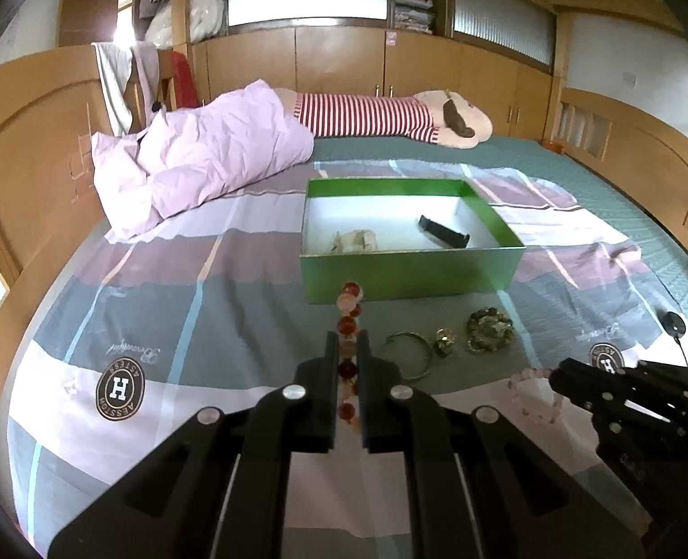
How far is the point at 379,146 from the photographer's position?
0.814m

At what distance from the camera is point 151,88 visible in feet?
1.744

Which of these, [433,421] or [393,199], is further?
[393,199]

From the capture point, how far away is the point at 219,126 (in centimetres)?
51.7

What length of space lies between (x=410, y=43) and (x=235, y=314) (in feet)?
4.154

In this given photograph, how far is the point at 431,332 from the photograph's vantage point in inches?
11.53

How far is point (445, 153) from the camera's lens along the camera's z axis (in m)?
0.797

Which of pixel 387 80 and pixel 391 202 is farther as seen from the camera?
pixel 387 80

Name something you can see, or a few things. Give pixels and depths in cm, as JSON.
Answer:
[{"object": "green box", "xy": [409, 271], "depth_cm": 29.6}, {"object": "crumpled lilac duvet", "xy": [201, 158], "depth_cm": 47.8}, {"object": "striped plush toy", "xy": [391, 115], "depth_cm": 87.2}]

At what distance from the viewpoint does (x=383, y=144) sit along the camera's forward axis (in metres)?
0.832

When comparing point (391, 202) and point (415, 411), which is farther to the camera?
point (391, 202)

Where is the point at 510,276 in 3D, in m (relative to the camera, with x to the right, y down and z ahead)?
(0.218, -0.003, 0.317)

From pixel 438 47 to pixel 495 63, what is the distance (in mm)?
335

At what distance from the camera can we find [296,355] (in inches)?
10.71

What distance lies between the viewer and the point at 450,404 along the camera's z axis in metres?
0.229

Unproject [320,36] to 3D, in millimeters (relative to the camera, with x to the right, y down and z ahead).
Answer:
(-99, -987, 804)

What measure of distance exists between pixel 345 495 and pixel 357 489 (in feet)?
0.036

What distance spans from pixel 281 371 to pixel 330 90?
1149 mm
